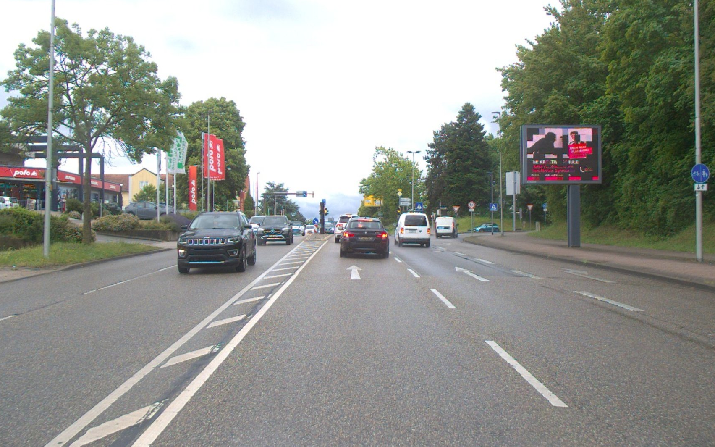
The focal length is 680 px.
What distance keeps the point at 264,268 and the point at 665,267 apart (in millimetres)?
11780

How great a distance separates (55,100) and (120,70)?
10.0 ft

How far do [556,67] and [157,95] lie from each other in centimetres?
2660

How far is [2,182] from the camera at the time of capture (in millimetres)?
64080

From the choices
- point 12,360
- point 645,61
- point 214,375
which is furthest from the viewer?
point 645,61

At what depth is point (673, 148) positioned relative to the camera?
32.5 m

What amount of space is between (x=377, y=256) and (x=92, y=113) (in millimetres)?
12934

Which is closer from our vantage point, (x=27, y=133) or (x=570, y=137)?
(x=27, y=133)

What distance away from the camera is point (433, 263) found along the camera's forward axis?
934 inches

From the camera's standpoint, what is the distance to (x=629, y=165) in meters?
37.3

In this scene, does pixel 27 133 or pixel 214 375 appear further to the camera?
pixel 27 133

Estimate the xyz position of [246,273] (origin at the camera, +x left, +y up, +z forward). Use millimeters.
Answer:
(3040, -1295, 18626)

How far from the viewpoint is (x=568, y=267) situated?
21.7m

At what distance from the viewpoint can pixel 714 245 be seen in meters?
27.9

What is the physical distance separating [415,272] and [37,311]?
10.2 m

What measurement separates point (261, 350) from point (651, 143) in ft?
108

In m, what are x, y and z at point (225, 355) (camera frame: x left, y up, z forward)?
(1.45, -1.38, 7.46)

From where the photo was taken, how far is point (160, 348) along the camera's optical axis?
7.98 m

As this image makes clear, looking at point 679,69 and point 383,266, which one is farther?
point 679,69

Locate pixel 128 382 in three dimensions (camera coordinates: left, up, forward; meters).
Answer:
(2.08, -1.37, 6.19)

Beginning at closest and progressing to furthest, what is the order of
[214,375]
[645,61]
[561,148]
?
[214,375]
[645,61]
[561,148]

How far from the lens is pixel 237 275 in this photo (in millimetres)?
17896

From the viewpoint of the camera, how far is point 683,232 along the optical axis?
106ft
